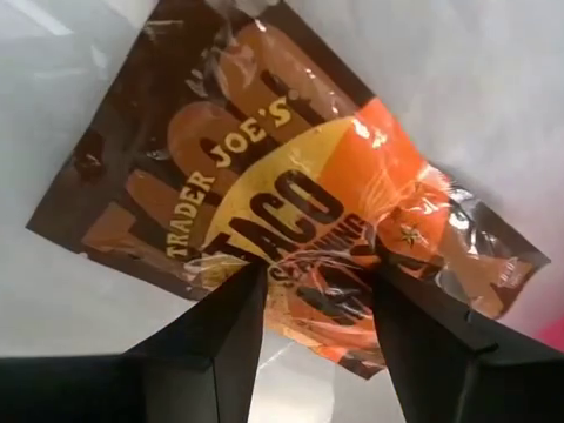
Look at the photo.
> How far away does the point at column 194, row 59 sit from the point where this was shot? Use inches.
3.0 in from the camera.
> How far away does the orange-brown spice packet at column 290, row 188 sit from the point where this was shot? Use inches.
3.7 in from the camera.
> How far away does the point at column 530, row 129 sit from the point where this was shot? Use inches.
3.9 in from the camera.
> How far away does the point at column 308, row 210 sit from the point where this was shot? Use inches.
3.8 in from the camera.
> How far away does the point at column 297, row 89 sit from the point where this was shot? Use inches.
3.2 in from the camera.
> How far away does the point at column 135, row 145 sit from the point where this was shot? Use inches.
3.3 in from the camera.
